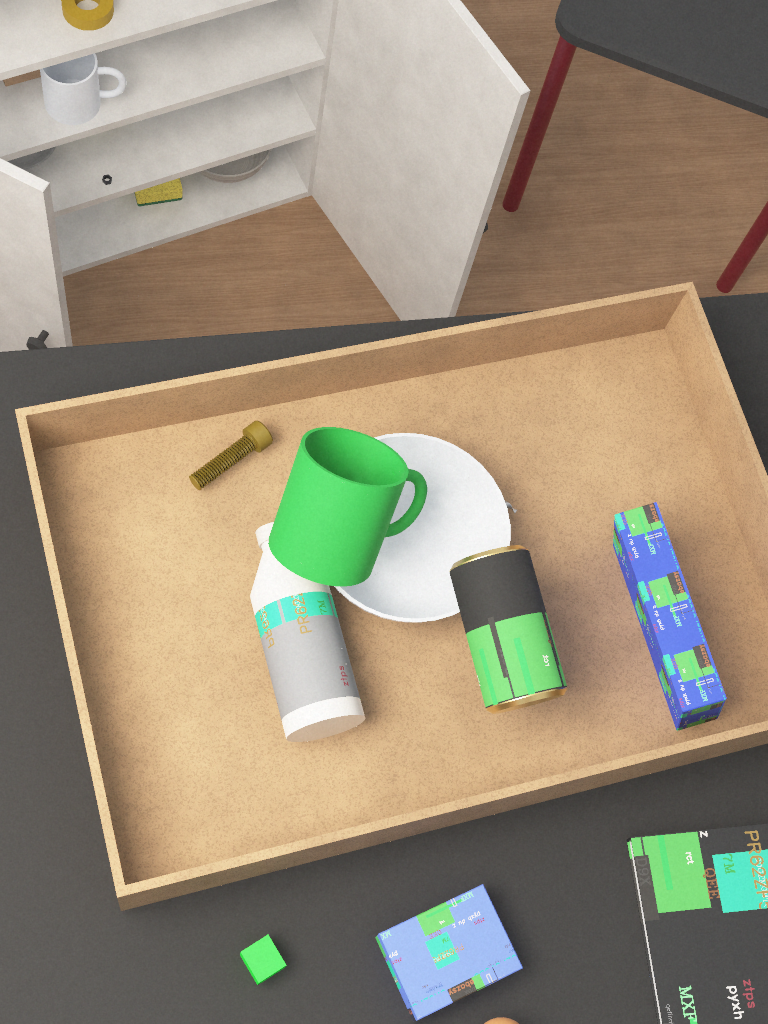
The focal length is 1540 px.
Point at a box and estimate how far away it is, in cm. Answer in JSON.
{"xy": [448, 952], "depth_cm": 117.4}
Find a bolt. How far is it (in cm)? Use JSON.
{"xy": [234, 453], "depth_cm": 131.0}
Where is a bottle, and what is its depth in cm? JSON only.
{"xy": [303, 651], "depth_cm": 120.6}
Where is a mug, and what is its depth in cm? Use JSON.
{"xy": [340, 511], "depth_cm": 115.8}
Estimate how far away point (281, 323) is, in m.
2.43
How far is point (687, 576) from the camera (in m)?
1.34
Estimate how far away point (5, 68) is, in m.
1.92
